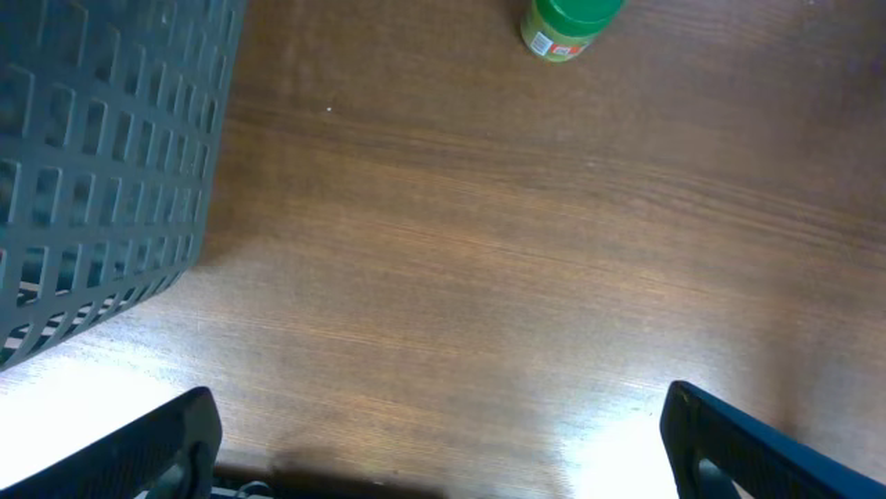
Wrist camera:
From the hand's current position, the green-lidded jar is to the right.
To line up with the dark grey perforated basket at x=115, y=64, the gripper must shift left.
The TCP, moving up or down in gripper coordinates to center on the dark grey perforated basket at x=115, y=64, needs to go 5.8 cm up.
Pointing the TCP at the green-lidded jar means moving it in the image up.
